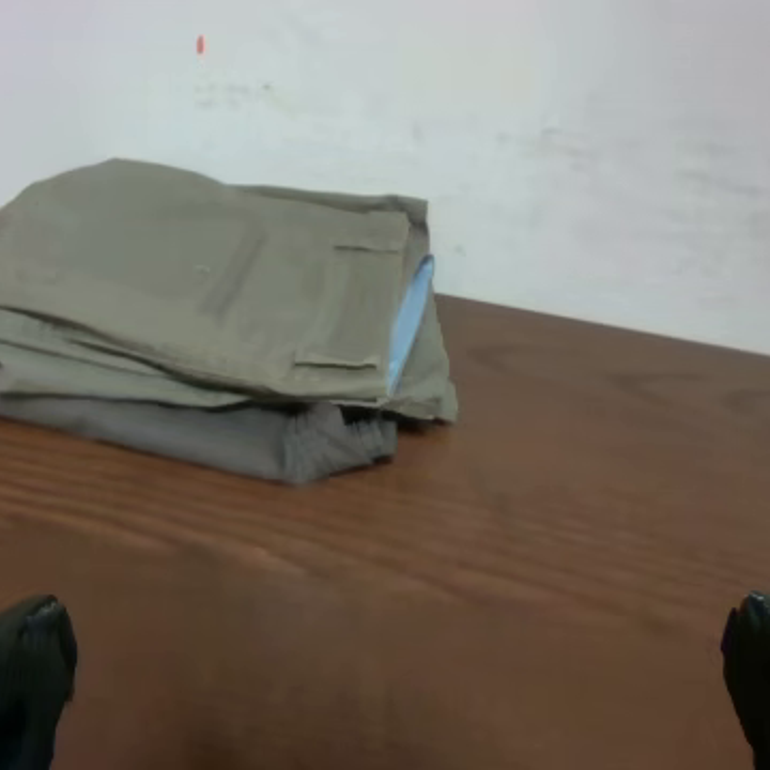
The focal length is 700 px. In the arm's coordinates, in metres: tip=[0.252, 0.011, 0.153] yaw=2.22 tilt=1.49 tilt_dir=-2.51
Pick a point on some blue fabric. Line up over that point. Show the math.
Blue fabric: pixel (420, 289)
Spot straight below the gripper: below the image
Offset right in the image ≈ 0.034 m
Offset up in the image ≈ 0.394 m
Image right, in the arm's axes = (cos(yaw), sin(yaw)) = (cos(2.22), sin(2.22)) = (-0.605, 0.797)
Image up, in the arm's axes = (-sin(yaw), cos(yaw)) = (-0.797, -0.605)
Move = offset right × image right + offset up × image up = 0.034 × (-0.605, 0.797) + 0.394 × (-0.797, -0.605) = (-0.335, -0.211) m
Goal = tip + move = (0.252, 0.011) + (-0.335, -0.211) = (-0.083, -0.200) m
Length of the move = √((-0.335)² + (-0.211)²) = 0.396 m
Lined up to begin with (within 0.02 m)? 0.396 ≥ 0.02, so no
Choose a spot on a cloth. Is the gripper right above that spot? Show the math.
Cloth: pixel (291, 445)
Spot straight below the gripper: below the image
Offset right in the image ≈ -0.031 m
Offset up in the image ≈ 0.237 m
Image right, in the arm's axes = (cos(yaw), sin(yaw)) = (cos(2.22), sin(2.22)) = (-0.605, 0.797)
Image up, in the arm's axes = (-sin(yaw), cos(yaw)) = (-0.797, -0.605)
Move = offset right × image right + offset up × image up = -0.031 × (-0.605, 0.797) + 0.237 × (-0.797, -0.605) = (-0.170, -0.168) m
Goal = tip + move = (0.252, 0.011) + (-0.170, -0.168) = (0.082, -0.157) m
Length of the move = √((-0.170)² + (-0.168)²) = 0.239 m
Lined up (within 0.02 m)? 0.239 ≥ 0.02, so no
